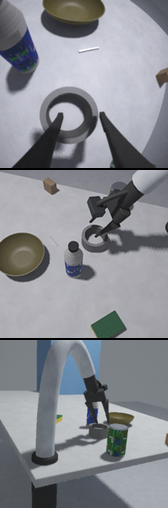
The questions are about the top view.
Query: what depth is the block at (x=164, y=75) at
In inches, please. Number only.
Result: 9.7
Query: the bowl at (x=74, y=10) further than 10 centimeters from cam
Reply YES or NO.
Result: YES
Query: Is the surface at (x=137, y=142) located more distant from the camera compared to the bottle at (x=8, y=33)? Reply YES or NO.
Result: YES
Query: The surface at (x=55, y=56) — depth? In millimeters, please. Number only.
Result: 213
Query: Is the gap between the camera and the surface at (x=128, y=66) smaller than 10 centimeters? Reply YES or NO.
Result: NO
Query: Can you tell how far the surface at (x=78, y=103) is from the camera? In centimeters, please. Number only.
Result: 20.8
